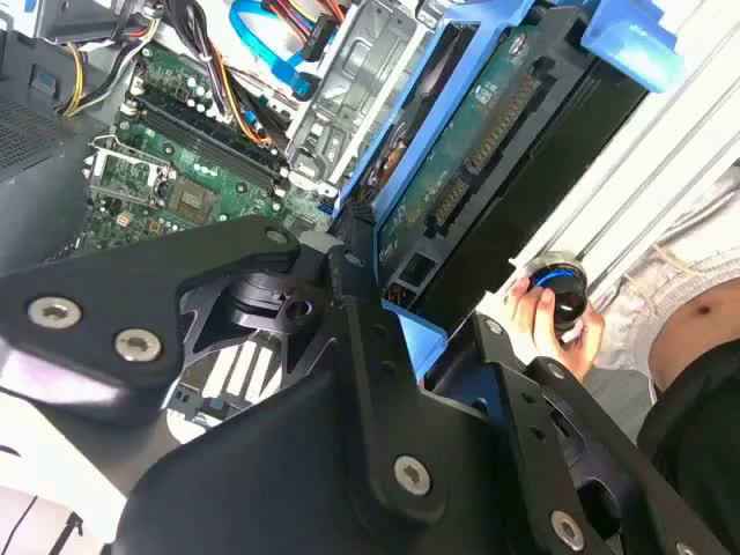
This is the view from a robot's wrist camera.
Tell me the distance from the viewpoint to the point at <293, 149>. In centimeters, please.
30
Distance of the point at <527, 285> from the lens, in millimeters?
493
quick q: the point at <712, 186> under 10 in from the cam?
no
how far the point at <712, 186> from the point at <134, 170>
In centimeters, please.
77
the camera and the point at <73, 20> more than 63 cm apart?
no
